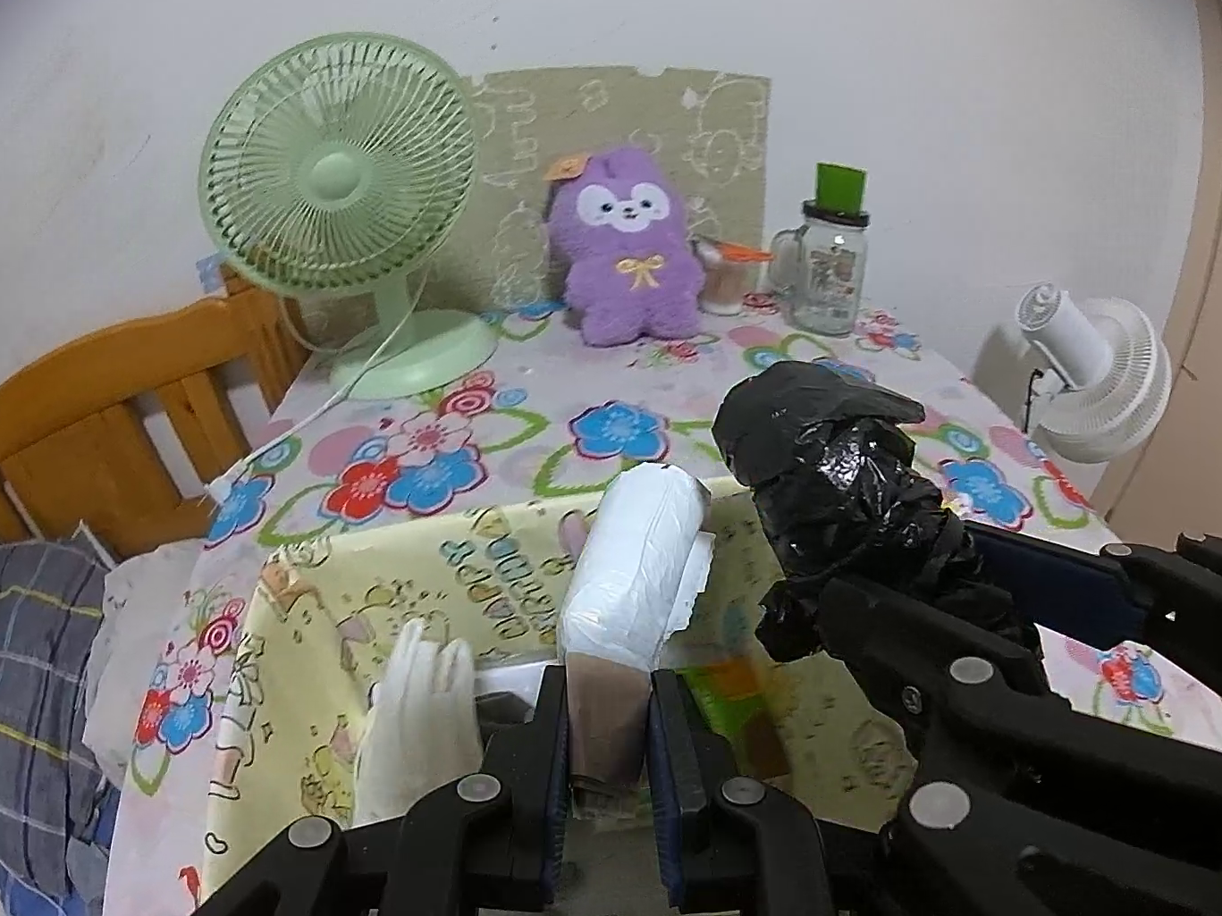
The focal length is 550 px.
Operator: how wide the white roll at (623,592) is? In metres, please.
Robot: 0.026
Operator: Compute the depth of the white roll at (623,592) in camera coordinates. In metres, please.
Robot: 0.124
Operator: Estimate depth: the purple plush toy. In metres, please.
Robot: 0.461
